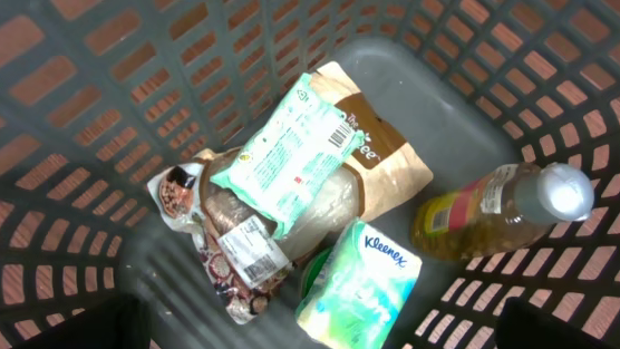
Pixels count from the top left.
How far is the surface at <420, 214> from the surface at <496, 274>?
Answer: 8.2 cm
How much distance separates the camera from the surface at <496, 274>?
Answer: 27.2 cm
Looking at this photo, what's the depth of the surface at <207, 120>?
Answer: 28.2 cm
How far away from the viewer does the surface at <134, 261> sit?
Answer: 30.9 cm
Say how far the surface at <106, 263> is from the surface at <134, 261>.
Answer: 2.8 cm
